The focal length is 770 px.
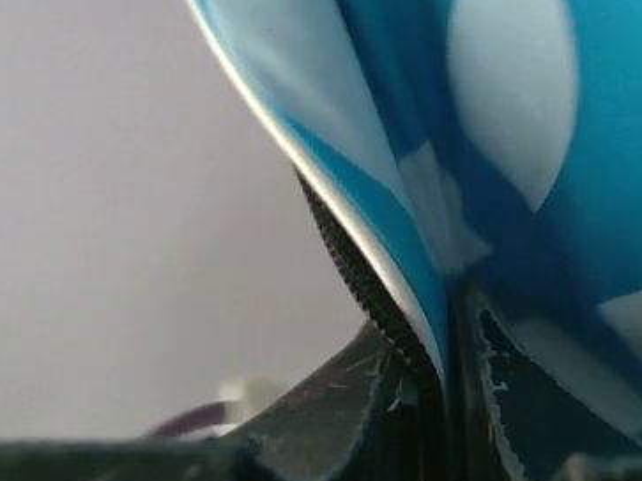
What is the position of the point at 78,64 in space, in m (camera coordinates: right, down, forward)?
(-0.184, -0.137, 0.624)

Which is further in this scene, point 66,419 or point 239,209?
point 66,419

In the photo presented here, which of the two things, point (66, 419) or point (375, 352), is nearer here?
point (375, 352)

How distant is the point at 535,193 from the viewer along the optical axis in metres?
0.17

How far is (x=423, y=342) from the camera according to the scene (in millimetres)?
117

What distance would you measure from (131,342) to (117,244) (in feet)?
0.32

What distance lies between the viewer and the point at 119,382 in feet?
2.45

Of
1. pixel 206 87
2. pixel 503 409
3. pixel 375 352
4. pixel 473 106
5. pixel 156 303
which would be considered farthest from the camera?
pixel 156 303

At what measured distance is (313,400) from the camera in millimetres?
90

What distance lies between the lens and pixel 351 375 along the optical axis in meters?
0.10

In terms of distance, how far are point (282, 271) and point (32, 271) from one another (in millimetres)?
205

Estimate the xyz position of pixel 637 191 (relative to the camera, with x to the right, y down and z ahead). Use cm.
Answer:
(6.8, -1.0, 15.7)

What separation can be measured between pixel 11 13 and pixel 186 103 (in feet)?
0.46

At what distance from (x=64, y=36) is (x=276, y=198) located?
0.696 feet

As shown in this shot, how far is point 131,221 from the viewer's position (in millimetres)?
684

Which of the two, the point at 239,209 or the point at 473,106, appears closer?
the point at 473,106

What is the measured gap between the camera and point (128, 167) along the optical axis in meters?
0.66

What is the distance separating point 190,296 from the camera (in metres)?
0.72

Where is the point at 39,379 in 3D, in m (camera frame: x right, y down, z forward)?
(-0.240, 0.120, 0.731)

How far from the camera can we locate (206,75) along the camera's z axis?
0.64 metres

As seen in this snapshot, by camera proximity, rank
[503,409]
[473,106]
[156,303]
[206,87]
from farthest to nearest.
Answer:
[156,303] > [206,87] > [473,106] > [503,409]

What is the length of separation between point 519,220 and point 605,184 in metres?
0.02

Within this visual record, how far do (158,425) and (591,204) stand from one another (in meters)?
0.67
